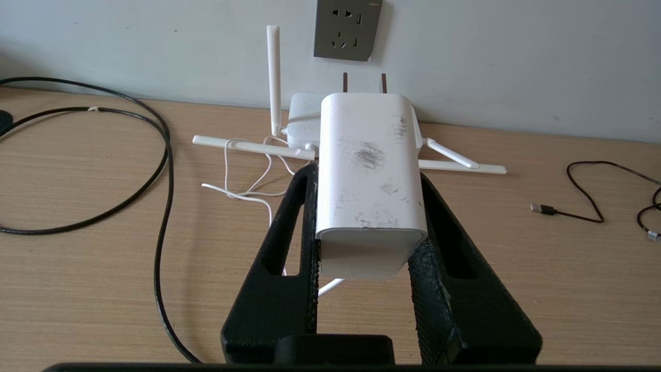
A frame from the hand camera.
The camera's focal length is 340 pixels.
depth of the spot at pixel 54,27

approximately 47.8 cm

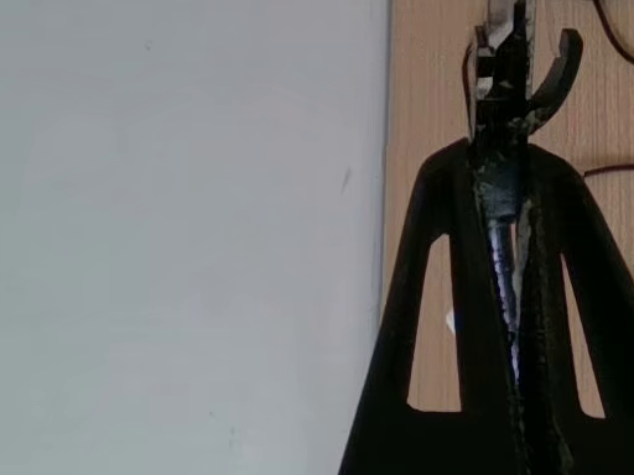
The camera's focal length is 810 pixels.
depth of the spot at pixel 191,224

approximately 47.1 cm

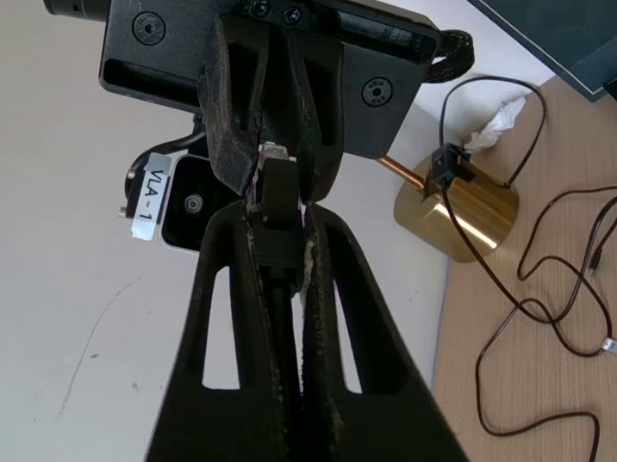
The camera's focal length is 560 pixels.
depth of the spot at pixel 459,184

approximately 71.7 cm

